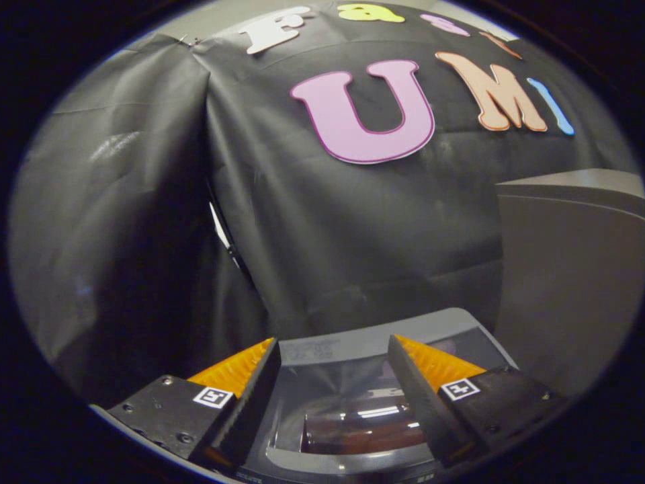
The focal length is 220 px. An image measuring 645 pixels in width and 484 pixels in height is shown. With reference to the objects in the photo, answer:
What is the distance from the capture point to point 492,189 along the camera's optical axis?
0.908ft

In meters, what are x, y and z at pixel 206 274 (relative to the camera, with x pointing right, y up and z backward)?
(-0.206, -0.064, -0.349)

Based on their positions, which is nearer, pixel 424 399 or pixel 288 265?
pixel 424 399

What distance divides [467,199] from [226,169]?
0.405 metres

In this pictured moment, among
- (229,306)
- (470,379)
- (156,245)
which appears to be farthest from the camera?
(229,306)

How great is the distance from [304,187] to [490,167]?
12.42 inches

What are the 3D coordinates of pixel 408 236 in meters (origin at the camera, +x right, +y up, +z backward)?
(0.133, 0.011, -0.322)

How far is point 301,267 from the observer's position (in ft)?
1.179

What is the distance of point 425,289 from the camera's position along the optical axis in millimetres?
334

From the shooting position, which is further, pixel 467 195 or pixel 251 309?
pixel 251 309

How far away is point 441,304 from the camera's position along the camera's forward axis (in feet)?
1.097

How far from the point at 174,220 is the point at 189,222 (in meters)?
0.032

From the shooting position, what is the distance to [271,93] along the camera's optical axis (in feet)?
0.999

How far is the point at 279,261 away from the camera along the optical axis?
362mm

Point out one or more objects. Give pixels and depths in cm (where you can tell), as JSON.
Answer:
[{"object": "dark glass window", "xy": [350, 420]}, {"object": "washing machine lid", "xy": [363, 333]}, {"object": "black cloth wall", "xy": [336, 235], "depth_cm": 34.0}]

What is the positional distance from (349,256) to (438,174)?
0.206 meters

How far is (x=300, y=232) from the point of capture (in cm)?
34.9

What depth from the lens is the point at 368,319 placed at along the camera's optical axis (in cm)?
35.7
